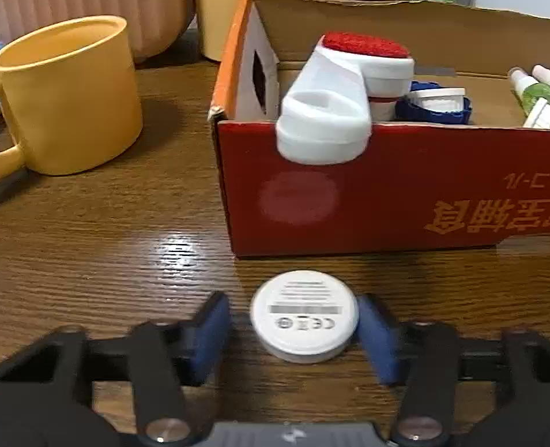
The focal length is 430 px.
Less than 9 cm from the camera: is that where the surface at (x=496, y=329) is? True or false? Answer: false
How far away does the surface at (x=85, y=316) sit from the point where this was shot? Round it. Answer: 17 cm
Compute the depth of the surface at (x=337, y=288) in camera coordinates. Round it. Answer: 17 cm
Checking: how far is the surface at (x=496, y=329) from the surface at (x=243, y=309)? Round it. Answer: 11 cm
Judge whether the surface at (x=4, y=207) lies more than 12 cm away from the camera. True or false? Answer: true
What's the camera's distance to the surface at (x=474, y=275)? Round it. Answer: 18 cm
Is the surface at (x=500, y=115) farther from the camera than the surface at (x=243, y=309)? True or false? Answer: true
